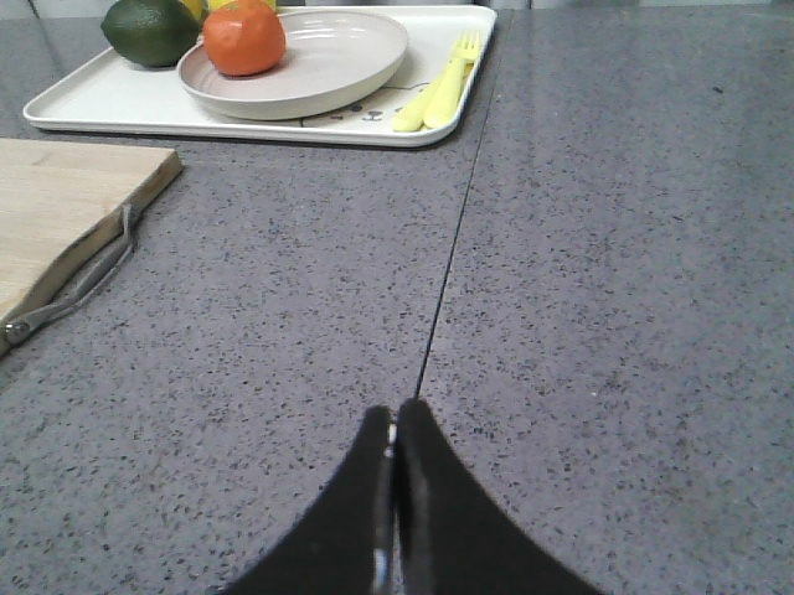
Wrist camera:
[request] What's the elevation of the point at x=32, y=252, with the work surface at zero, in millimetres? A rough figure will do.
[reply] 17 mm.
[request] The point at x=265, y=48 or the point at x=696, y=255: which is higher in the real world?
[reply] The point at x=265, y=48.
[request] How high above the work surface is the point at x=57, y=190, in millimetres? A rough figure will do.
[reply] 16 mm.
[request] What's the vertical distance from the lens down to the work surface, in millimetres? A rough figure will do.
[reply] 223 mm.
